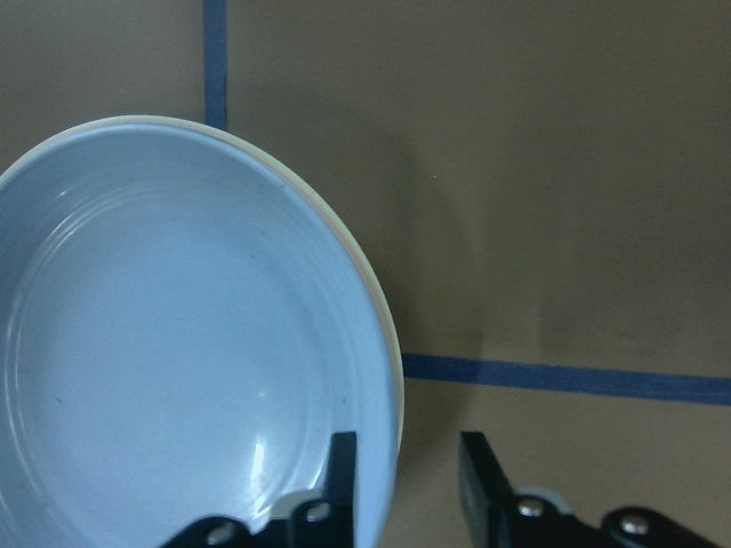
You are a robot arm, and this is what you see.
What's the distance from my viewpoint to point (x=199, y=270), in meters? Reply in plain English. Answer: Point (x=199, y=270) sits about 0.203 metres away.
How far are point (x=665, y=267) and point (x=398, y=51) from each other, in meters? Reply in plain English. Answer: Looks like 0.124 metres.
Let me know the depth of point (x=223, y=441). (Unit: meters) Reply in plain English. Answer: 0.205 metres from the camera.
Tell me how far into the scene point (x=541, y=182) sits, measured from the camera. (Unit: meters) Reply in plain English. Answer: It's 0.191 metres away.
What depth would a depth sensor at the camera report for point (x=189, y=230), in meters? Reply in plain English. Answer: 0.200 metres from the camera.
How long would a straight line from point (x=199, y=270) to point (x=211, y=460) be, in meters? Reply in plain English. Answer: Approximately 0.075 metres.
How far does point (x=665, y=267) lie from the point of view of this shot, in meters? Reply in plain English. Answer: It's about 0.186 metres away.
